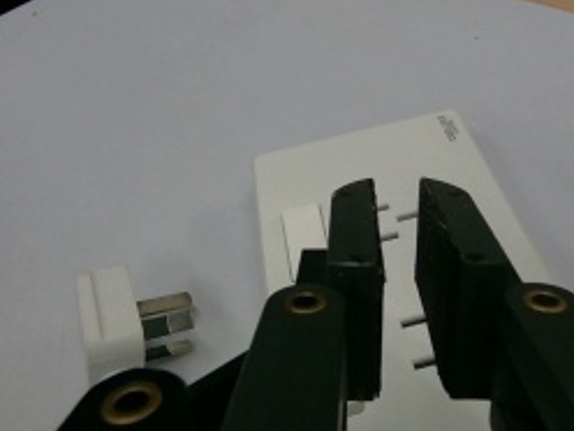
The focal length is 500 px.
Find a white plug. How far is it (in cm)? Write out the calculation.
Location: (123, 323)
Opposite edges: (82, 328), (189, 312)
Size in pixels = sqrt((189 - 82)^2 + (328 - 312)^2) = 108 px
Physical size: about 3.3 cm
Distance = focal length * physical size / size in pixels = 500 * 3.3 / 108 = 15.3 cm
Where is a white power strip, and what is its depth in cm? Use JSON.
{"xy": [417, 429], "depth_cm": 12.6}
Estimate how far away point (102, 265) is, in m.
0.205
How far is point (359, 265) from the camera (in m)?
0.076
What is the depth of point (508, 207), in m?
0.167
